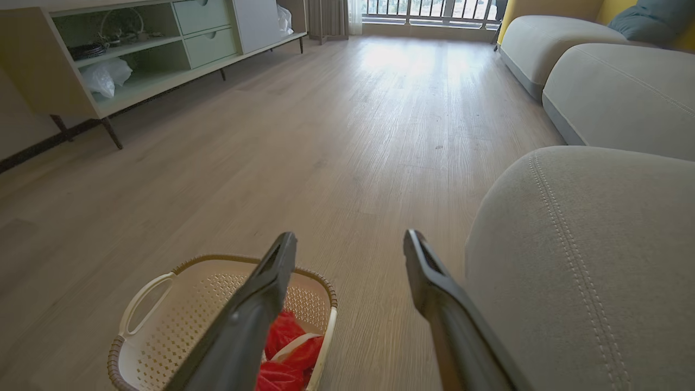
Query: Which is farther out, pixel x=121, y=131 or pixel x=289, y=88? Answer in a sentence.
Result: Ranking pixel x=121, y=131 and pixel x=289, y=88 by depth, the farther comes out as pixel x=289, y=88.
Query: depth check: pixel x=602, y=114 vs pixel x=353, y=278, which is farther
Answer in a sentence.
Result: Of pixel x=602, y=114 and pixel x=353, y=278, the one farther from the camera is pixel x=602, y=114.
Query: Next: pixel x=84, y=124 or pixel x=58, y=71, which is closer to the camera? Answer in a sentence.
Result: Pixel x=84, y=124 and pixel x=58, y=71 differ in depth, and the closer of them is pixel x=58, y=71.
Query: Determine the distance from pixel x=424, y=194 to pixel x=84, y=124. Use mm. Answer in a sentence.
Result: From pixel x=424, y=194 to pixel x=84, y=124 it is 1549mm.
